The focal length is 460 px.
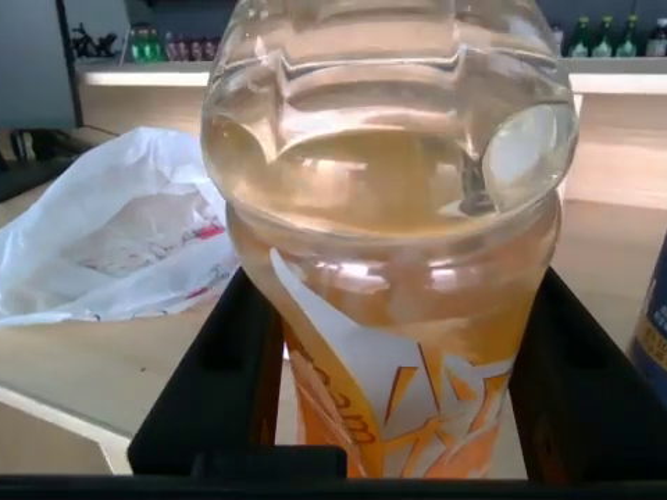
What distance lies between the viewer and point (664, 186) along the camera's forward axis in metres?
0.537

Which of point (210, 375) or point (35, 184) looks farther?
point (35, 184)

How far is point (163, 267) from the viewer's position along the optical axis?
44.5 centimetres

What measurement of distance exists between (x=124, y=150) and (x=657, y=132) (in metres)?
0.649

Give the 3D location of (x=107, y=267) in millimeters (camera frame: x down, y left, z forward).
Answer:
(20, 257, 530)

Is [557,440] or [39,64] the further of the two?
[39,64]

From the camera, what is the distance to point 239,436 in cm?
7.0

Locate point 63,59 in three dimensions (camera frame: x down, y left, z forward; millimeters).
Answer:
(-286, 403, 697)

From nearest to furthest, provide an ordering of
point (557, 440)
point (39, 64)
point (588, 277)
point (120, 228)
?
1. point (557, 440)
2. point (588, 277)
3. point (120, 228)
4. point (39, 64)

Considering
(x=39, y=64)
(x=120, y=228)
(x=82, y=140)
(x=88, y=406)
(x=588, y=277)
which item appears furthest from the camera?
(x=82, y=140)

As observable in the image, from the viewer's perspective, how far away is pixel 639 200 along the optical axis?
21.92 inches

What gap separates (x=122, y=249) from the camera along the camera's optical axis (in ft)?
1.863

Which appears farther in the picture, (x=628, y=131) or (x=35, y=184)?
(x=35, y=184)

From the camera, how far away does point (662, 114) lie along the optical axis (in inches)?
19.72

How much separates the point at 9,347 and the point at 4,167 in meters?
0.580

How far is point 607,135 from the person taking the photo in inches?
21.05

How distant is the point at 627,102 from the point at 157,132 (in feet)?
1.894

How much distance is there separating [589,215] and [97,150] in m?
0.615

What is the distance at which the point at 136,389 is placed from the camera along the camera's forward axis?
0.357m

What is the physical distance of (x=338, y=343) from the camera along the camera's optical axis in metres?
0.086

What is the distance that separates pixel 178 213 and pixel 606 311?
0.529 m

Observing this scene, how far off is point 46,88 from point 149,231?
1.037 feet

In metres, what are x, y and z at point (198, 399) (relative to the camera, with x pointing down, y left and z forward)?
(0.024, 0.022, 0.075)
